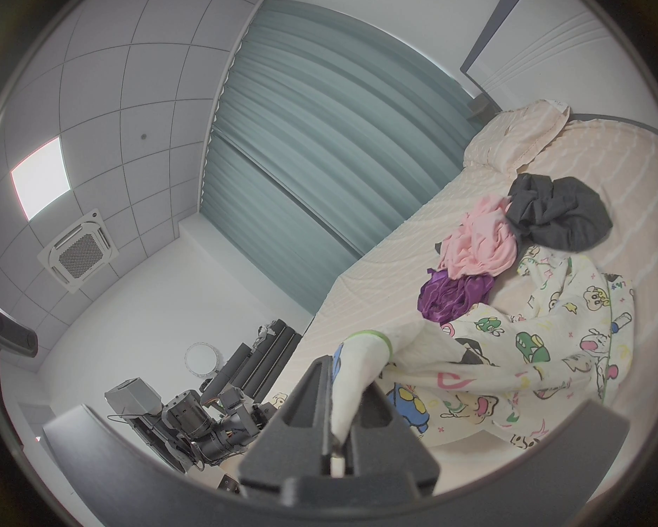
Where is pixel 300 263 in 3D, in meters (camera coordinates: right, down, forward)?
(-0.387, 0.003, 2.434)

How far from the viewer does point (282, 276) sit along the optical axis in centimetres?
278.3

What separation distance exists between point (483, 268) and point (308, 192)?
176.0 cm

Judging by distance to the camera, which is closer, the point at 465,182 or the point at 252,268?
the point at 465,182

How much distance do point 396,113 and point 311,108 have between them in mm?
744

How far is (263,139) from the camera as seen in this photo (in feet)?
5.42

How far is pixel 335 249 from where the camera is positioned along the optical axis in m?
2.05

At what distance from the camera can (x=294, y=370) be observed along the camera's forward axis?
100.8 centimetres

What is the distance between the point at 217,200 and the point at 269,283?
1590 mm

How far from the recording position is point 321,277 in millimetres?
2397

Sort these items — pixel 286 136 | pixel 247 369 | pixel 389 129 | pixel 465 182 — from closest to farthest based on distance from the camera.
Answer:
pixel 465 182 < pixel 389 129 < pixel 286 136 < pixel 247 369

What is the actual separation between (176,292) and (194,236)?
0.98 meters

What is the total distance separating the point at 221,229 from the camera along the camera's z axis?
2.85 meters

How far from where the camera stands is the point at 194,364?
2032 millimetres

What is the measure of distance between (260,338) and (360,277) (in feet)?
6.78

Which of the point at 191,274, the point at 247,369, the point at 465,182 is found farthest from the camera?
the point at 191,274

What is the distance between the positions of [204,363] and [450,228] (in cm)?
313.7

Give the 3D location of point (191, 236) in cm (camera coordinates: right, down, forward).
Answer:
(-232.9, -45.9, 262.6)

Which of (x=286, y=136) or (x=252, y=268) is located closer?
(x=286, y=136)

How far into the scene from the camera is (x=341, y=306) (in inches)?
46.38

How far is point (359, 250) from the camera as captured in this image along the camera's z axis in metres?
1.95

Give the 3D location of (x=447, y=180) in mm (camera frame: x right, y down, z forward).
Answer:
(948, -661, 1215)

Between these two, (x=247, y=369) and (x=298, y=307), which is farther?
(x=298, y=307)
